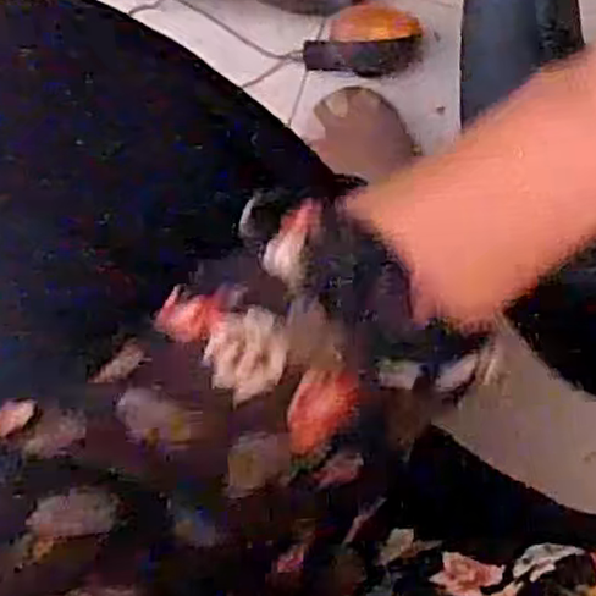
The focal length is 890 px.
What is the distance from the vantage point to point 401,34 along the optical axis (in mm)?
707

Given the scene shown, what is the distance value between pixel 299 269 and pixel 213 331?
0.111 feet

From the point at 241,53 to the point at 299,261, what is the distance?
521 mm

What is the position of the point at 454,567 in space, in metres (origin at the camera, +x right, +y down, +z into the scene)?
(0.055, 0.093, 0.315)

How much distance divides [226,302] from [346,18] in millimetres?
507

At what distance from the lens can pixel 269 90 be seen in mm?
741

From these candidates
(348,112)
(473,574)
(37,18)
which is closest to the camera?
(473,574)

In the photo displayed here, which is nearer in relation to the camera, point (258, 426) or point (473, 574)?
point (258, 426)

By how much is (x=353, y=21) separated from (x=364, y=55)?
3.3 cm

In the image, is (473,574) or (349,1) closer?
(473,574)

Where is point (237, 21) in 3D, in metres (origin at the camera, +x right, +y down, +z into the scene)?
(-0.052, -0.237, 0.756)

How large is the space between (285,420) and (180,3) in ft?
1.884

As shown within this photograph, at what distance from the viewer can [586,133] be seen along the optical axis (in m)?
0.256

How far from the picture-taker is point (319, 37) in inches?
29.26

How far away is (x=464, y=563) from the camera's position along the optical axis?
0.316 m

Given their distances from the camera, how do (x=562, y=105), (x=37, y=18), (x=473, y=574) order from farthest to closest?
1. (x=37, y=18)
2. (x=473, y=574)
3. (x=562, y=105)

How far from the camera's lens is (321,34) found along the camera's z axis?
2.439 feet

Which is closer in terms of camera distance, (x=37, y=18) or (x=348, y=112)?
(x=37, y=18)

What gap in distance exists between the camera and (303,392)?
27.7 centimetres

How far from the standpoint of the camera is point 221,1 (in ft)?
2.491

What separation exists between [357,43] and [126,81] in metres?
0.367

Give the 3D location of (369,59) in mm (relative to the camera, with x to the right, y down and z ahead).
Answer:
(58, -196, 716)

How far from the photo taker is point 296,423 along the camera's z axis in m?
0.278
